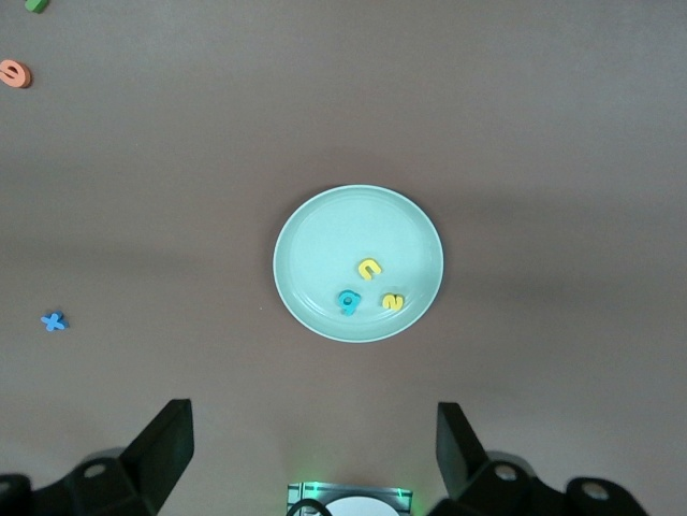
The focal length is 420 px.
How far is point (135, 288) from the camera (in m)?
0.53
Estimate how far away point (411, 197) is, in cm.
47.9
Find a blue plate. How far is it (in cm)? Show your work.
Location: (347, 226)
Endpoints: (274, 263), (442, 263)
Size in pixels = 442 - 274 = 168 px
Real size ≈ 19.6 cm
Depth = focal length × real size / size in pixels = 420 × 19.6 / 168 = 49.0 cm
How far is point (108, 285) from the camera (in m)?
0.52
